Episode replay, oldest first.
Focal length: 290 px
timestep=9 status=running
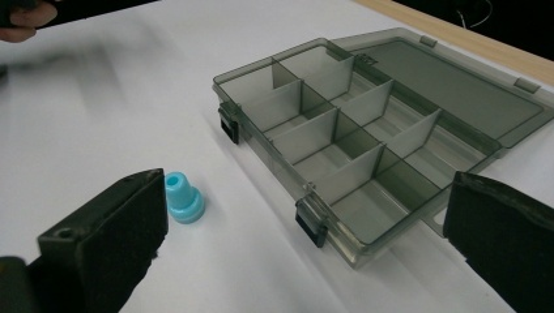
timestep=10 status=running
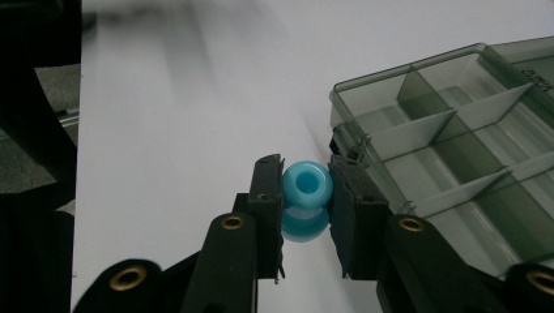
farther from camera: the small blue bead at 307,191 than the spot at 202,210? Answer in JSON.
{"answer": false}
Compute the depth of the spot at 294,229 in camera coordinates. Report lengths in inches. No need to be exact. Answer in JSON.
{"answer_in": 4}
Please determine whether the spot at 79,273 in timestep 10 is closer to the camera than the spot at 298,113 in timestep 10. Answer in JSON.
{"answer": true}
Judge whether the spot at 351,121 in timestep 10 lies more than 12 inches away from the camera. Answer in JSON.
{"answer": false}
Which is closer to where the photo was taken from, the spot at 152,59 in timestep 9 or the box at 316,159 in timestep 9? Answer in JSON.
{"answer": "box at 316,159 in timestep 9"}
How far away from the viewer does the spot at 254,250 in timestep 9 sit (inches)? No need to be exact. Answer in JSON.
{"answer_in": 8}
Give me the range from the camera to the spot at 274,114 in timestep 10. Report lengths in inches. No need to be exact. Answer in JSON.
{"answer_in": 10}
